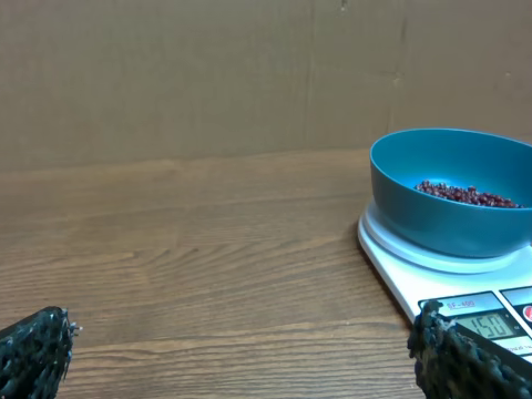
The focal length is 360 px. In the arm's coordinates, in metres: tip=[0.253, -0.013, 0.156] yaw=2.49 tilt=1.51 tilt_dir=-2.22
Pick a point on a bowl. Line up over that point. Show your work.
Bowl: pixel (472, 188)
Going straight down, the gripper lands: below the picture
Error right in the picture ≈ 0.246 m
Error up in the picture ≈ 0.283 m
Picture right, in the arm's axes = (cos(yaw), sin(yaw)) = (cos(2.49), sin(2.49)) = (-0.795, 0.606)
Picture up, in the arm's axes = (-sin(yaw), cos(yaw)) = (-0.606, -0.795)
Move = error right × picture right + error up × picture up = 0.246 × (-0.795, 0.606) + 0.283 × (-0.606, -0.795) = (-0.367, -0.076) m
New position = tip + move = (0.253, -0.013) + (-0.367, -0.076) = (-0.114, -0.089) m
Length of the move = √((-0.367)² + (-0.076)²) = 0.375 m
Lined up already (within 0.02 m)? 0.375 ≥ 0.02, so no
